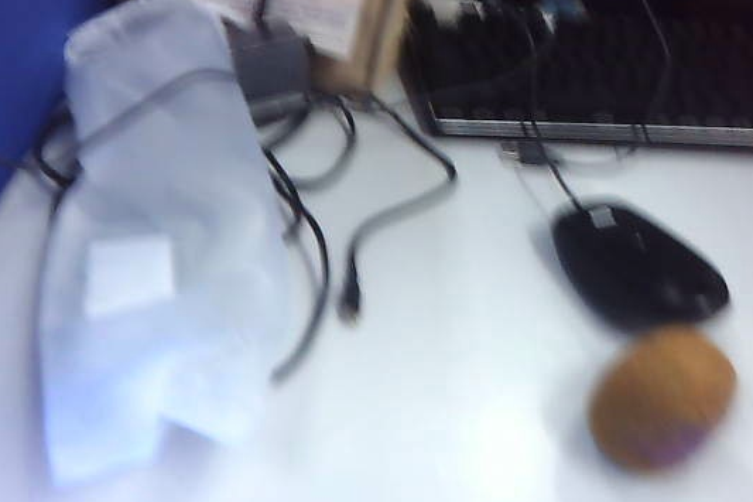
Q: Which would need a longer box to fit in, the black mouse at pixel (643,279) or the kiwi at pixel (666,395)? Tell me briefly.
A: The black mouse, at its longest.
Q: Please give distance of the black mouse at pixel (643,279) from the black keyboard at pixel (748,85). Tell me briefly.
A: Just about 30.3 cm.
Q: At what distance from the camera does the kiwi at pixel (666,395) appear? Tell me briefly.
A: It's 26.6 cm away.
